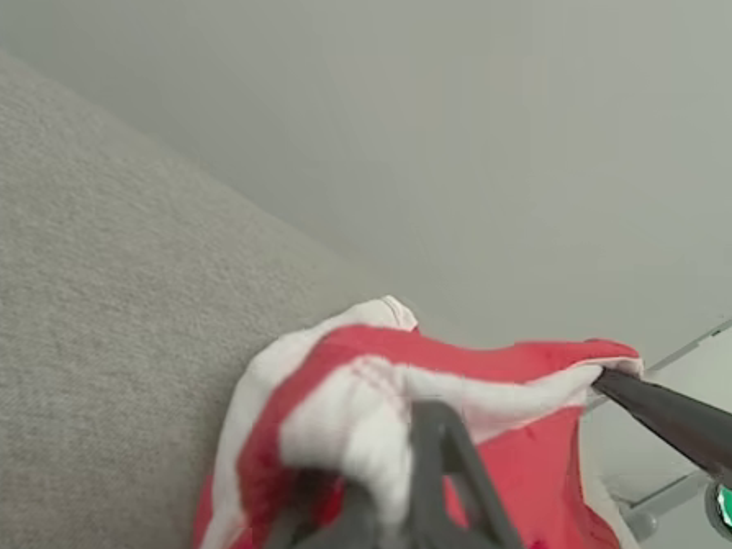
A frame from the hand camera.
Compare the spot at 84,538 with the spot at 667,0: which one is closer to the camera? -> spot at 84,538
Who is nearer to the camera, the spot at 478,35 or the spot at 366,240? -> spot at 478,35
Next, the distance between the spot at 40,2 and the spot at 234,102. Answer in meters. Round it. -> 0.16
